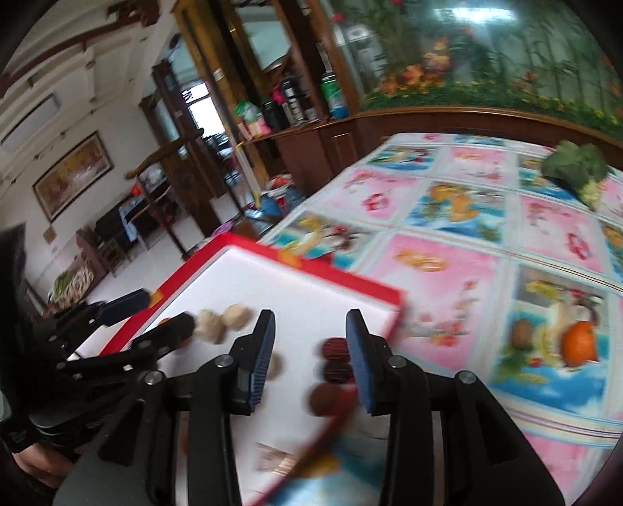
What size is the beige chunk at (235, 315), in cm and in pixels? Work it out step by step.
True size: about 2.4 cm
Opposite edges: (227, 307), (245, 325)
Size in the image = sqrt((245 - 227)^2 + (325 - 307)^2) = 25 px
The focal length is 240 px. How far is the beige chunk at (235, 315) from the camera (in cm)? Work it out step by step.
Depth = focal length * true size / size in the image = 240 * 2.4 / 25 = 23.0 cm
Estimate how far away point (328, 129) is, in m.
1.291
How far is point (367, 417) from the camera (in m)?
0.130
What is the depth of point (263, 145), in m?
1.920
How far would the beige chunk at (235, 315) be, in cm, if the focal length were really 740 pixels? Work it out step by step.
Depth = focal length * true size / size in the image = 740 * 2.4 / 25 = 71.0 cm
